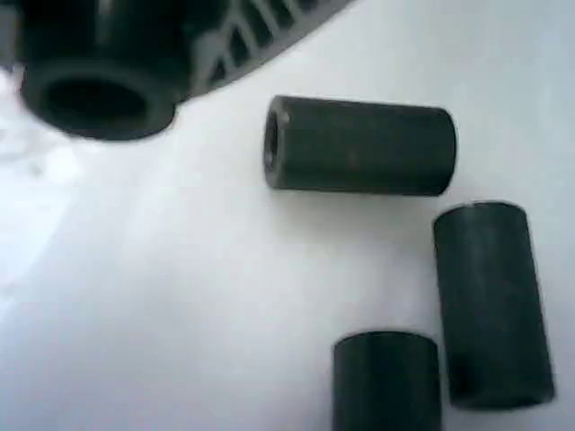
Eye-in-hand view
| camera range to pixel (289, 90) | 164 millimetres. |
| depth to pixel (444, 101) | 164 millimetres. |
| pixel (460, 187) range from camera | 176 millimetres. |
